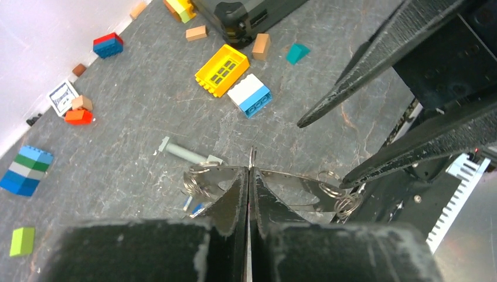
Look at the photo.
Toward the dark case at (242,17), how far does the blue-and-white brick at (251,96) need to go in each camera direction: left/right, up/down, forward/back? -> left by 1 inch / up by 6 inches / forward by 0 inches
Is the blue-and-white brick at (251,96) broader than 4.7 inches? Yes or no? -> no
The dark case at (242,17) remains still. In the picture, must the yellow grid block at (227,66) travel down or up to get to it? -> up
